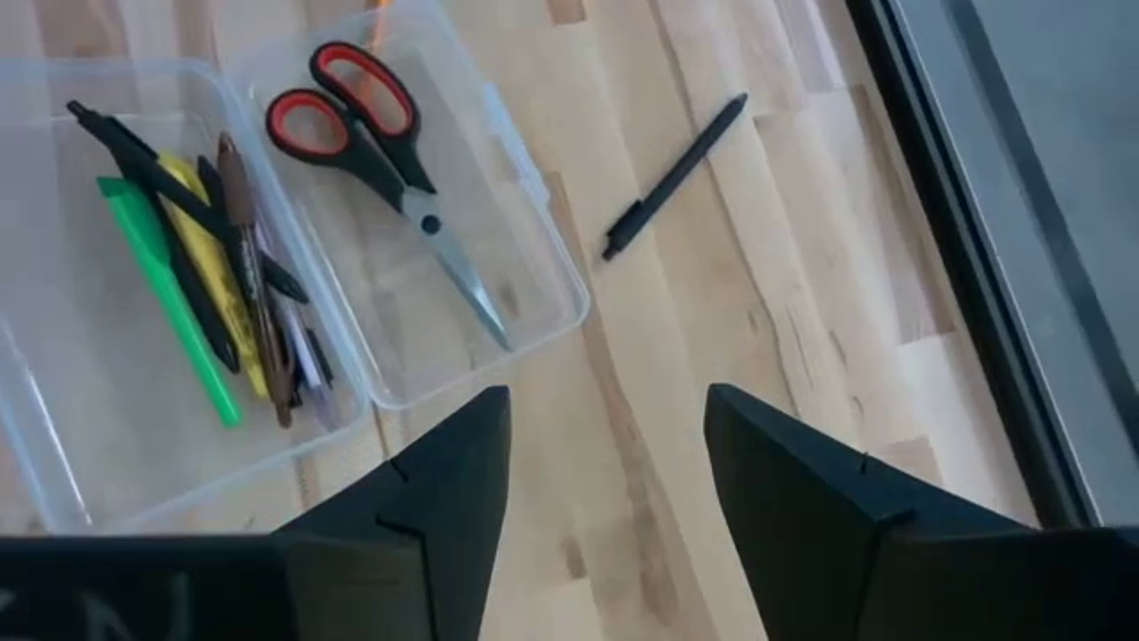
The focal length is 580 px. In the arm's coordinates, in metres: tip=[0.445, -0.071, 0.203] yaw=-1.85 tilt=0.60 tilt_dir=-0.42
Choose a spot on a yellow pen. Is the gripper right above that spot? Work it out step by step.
Yellow pen: at (209, 267)
Going straight down, the gripper lands at: (550, 444)
Gap right in the picture ≈ -0.170 m
Gap up in the picture ≈ 0.080 m
Picture right, in the arm's axes = (cos(yaw), sin(yaw)) = (cos(-1.85), sin(-1.85)) = (-0.276, -0.961)
Picture up, in the arm's axes = (-sin(yaw), cos(yaw)) = (0.961, -0.276)
Move = gap right * picture right + gap up * picture up = -0.170 * (-0.276, -0.961) + 0.080 * (0.961, -0.276) = (0.124, 0.141) m
Target = tip + move = (0.445, -0.071) + (0.124, 0.141) = (0.569, 0.070) m
Distance to move = sqrt(0.124^2 + 0.141^2) = 0.188 m
Lined up (within 0.02 m)? 0.188 >= 0.02, so no
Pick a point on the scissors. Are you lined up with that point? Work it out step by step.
Scissors: at (383, 170)
Going straight down, the gripper lands at: (550, 444)
Gap right in the picture ≈ -0.095 m
Gap up in the picture ≈ 0.144 m
Picture right, in the arm's axes = (cos(yaw), sin(yaw)) = (cos(-1.85), sin(-1.85)) = (-0.276, -0.961)
Picture up, in the arm's axes = (-sin(yaw), cos(yaw)) = (0.961, -0.276)
Move = gap right * picture right + gap up * picture up = -0.095 * (-0.276, -0.961) + 0.144 * (0.961, -0.276) = (0.165, 0.052) m
Target = tip + move = (0.445, -0.071) + (0.165, 0.052) = (0.610, -0.019) m
Distance to move = sqrt(0.165^2 + 0.052^2) = 0.173 m
Lined up (within 0.02 m)? 0.173 >= 0.02, so no
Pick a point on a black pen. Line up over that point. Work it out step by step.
Black pen: at (673, 175)
Going straight down, the gripper lands at: (550, 444)
Gap right in the picture ≈ 0.072 m
Gap up in the picture ≈ 0.160 m
Picture right, in the arm's axes = (cos(yaw), sin(yaw)) = (cos(-1.85), sin(-1.85)) = (-0.276, -0.961)
Picture up, in the arm's axes = (-sin(yaw), cos(yaw)) = (0.961, -0.276)
Move = gap right * picture right + gap up * picture up = 0.072 * (-0.276, -0.961) + 0.160 * (0.961, -0.276) = (0.134, -0.113) m
Target = tip + move = (0.445, -0.071) + (0.134, -0.113) = (0.579, -0.184) m
Distance to move = sqrt(0.134^2 + (-0.113)^2) = 0.175 m
Lined up before the move (within 0.02 m)? 0.175 >= 0.02, so no
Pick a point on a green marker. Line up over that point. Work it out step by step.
Green marker: at (164, 298)
Going straight down, the gripper lands at: (550, 444)
Gap right in the picture ≈ -0.188 m
Gap up in the picture ≈ 0.066 m
Picture right, in the arm's axes = (cos(yaw), sin(yaw)) = (cos(-1.85), sin(-1.85)) = (-0.276, -0.961)
Picture up, in the arm's axes = (-sin(yaw), cos(yaw)) = (0.961, -0.276)
Move = gap right * picture right + gap up * picture up = -0.188 * (-0.276, -0.961) + 0.066 * (0.961, -0.276) = (0.115, 0.162) m
Target = tip + move = (0.445, -0.071) + (0.115, 0.162) = (0.560, 0.091) m
Distance to move = sqrt(0.115^2 + 0.162^2) = 0.199 m
Lined up before the move (within 0.02 m)? 0.199 >= 0.02, so no
